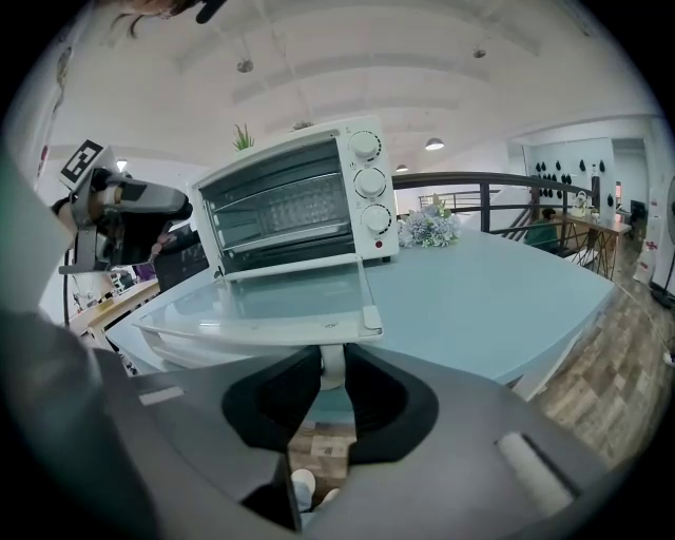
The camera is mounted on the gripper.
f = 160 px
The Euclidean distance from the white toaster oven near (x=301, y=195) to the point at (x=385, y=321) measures 18.4 inches.
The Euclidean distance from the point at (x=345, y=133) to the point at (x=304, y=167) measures 5.0 inches.
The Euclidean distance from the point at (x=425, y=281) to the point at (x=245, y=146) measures 19.4 inches.
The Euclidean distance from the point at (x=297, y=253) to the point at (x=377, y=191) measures 8.4 inches.
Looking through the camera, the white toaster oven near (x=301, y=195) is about 19.2 inches away.
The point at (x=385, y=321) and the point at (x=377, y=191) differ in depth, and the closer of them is the point at (x=385, y=321).
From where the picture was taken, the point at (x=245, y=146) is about 12.0 inches away.
